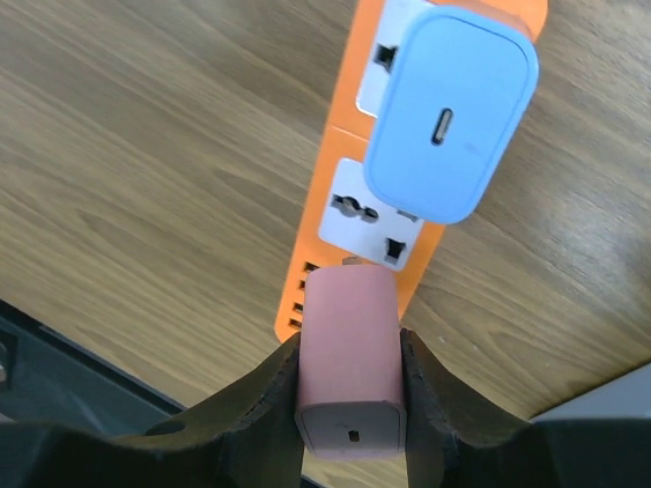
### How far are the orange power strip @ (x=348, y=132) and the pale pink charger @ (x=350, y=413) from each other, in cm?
about 8.5 centimeters

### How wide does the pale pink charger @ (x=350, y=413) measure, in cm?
about 2.6 centimeters

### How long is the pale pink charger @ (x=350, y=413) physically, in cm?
about 5.4 centimeters

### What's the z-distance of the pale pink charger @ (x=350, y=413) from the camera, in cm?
about 11.2 centimeters

